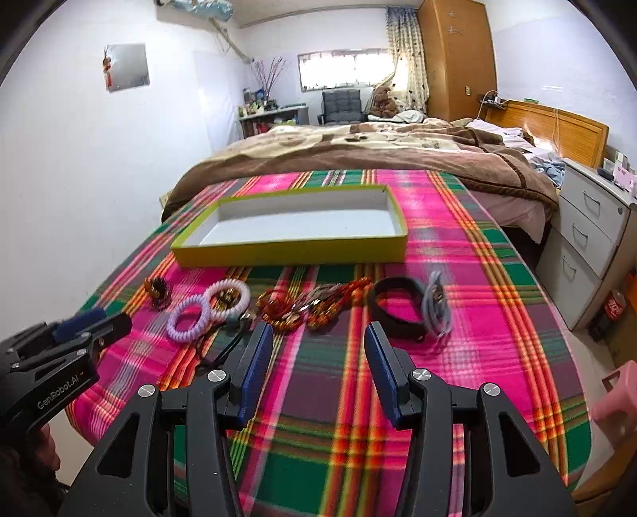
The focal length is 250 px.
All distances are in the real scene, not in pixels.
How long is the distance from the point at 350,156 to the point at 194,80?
1922 mm

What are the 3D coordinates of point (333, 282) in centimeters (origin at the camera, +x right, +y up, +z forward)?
(1.7, -1.5, 23.8)

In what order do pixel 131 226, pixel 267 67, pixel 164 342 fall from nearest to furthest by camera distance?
pixel 164 342
pixel 131 226
pixel 267 67

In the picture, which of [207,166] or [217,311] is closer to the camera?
[217,311]

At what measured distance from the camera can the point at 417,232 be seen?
0.292m

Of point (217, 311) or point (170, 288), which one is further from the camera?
point (170, 288)

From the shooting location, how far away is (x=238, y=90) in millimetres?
2269

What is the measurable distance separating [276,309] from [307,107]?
10.068 feet

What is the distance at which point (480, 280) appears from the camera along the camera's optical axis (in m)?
0.210

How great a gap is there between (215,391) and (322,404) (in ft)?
0.313

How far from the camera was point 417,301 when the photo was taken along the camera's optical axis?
0.650 ft

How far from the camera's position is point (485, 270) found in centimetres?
21.9

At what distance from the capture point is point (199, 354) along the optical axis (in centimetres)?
17.7

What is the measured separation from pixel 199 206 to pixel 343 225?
1.085ft

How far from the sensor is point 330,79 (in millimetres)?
2382

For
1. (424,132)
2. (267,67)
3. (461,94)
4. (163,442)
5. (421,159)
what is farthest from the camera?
(267,67)

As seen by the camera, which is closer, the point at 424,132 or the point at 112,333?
the point at 112,333

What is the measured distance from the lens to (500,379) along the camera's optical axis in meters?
0.127

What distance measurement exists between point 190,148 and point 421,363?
223.3cm

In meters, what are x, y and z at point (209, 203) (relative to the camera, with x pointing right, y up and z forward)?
(-0.230, 0.137, 0.479)

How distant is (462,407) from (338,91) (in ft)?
10.263

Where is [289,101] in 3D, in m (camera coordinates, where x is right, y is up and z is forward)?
(-0.347, 2.085, 2.561)

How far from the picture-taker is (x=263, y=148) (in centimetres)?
99.6
